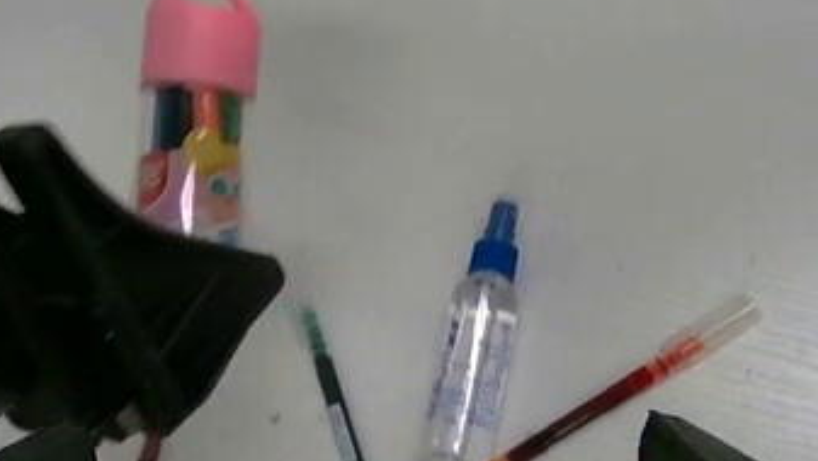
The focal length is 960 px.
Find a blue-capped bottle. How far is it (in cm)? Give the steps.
Pixel: (481, 311)
Opposite edges: (447, 332), (514, 345)
Size in the image = sqrt((514 - 447)^2 + (345 - 332)^2) = 68 px
Real size ≈ 3.1 cm
Distance = focal length * real size / size in the image = 960 * 3.1 / 68 = 43.8 cm
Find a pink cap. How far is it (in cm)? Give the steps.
Pixel: (202, 20)
Opposite edges: (147, 29), (258, 41)
Size in the image = sqrt((258 - 147)^2 + (41 - 29)^2) = 112 px
Real size ≈ 4.0 cm
Distance = focal length * real size / size in the image = 960 * 4.0 / 112 = 34.3 cm
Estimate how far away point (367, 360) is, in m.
0.478
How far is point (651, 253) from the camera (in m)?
0.450
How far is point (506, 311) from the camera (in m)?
0.446
